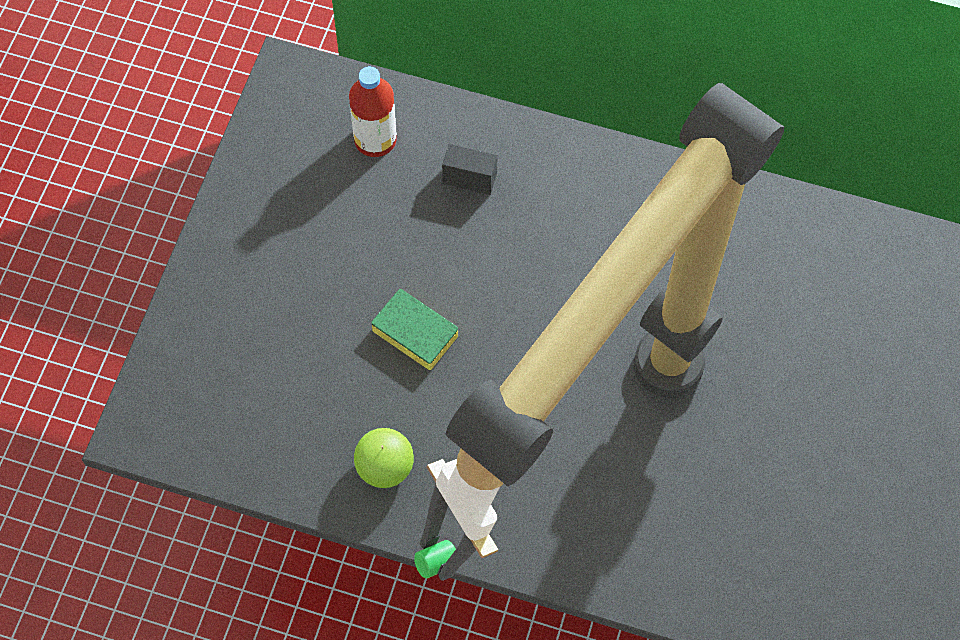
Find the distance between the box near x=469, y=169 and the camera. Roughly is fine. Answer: 2.5 meters
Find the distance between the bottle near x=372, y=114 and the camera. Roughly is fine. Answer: 2.4 meters
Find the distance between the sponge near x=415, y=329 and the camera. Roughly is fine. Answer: 2.4 meters
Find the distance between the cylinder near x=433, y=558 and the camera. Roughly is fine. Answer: 1.9 meters
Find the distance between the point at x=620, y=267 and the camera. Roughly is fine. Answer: 1.7 meters
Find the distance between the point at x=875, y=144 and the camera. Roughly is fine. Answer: 2.9 meters
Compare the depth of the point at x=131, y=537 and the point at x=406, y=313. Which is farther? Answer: The point at x=131, y=537
